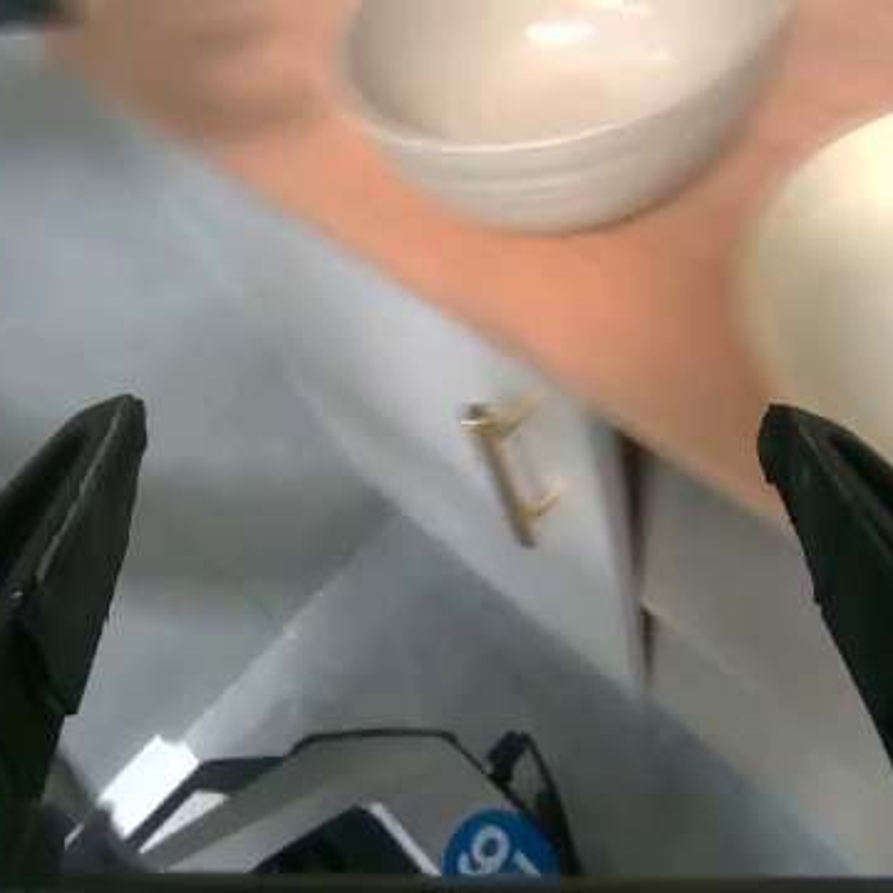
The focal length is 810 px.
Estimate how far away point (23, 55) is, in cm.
58.1
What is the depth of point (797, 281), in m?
0.27
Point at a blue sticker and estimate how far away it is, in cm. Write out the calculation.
Location: (497, 847)
Opposite edges: (447, 843), (549, 843)
Span in pixels = 549 - 447 = 102 px
True span ~ 9.0 cm
Depth = focal length * true span / span in pixels = 810 * 9.0 / 102 = 71.5 cm
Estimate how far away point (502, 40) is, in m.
0.38
